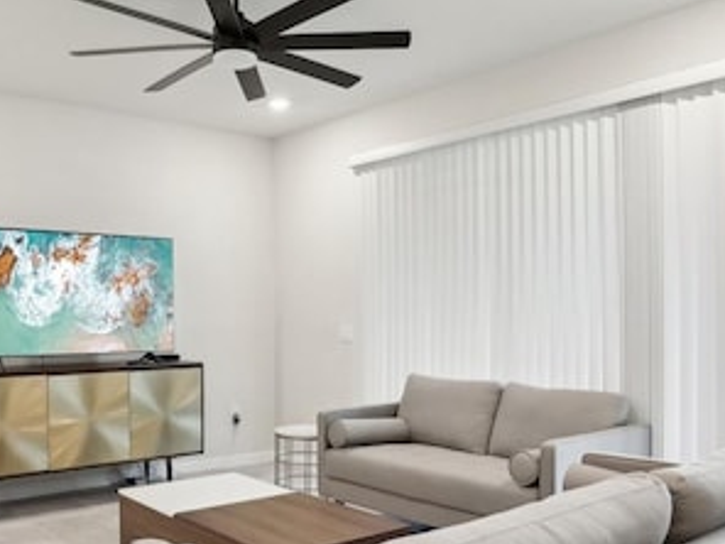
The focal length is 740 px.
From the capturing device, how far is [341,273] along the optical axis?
5.83 meters

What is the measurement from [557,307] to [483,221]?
0.74 meters

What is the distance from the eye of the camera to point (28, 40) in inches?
155

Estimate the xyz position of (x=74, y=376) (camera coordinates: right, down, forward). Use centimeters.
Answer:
(-186, 67, 453)

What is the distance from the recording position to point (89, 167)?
5.22 m

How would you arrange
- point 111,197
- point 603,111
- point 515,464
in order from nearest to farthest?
point 515,464 → point 603,111 → point 111,197

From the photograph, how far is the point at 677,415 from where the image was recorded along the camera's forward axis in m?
4.09

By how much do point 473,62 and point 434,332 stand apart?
1.72m

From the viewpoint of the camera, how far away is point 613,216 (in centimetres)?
438

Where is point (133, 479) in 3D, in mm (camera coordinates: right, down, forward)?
(-1697, 1533, 5214)

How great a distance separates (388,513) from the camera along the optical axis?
4049 millimetres

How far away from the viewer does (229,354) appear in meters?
6.02

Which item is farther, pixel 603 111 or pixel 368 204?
pixel 368 204

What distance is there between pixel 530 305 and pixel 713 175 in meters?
1.17

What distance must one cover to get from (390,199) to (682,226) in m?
1.94

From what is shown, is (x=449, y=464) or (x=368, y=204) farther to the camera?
(x=368, y=204)

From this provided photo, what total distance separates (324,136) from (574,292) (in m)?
2.45

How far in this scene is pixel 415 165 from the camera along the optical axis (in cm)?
532

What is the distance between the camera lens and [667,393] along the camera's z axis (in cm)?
411

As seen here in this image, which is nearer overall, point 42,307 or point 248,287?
point 42,307

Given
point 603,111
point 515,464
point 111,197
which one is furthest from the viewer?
point 111,197

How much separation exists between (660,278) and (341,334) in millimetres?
2382

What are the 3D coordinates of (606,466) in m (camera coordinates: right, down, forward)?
(0.92, 0.76, 3.04)
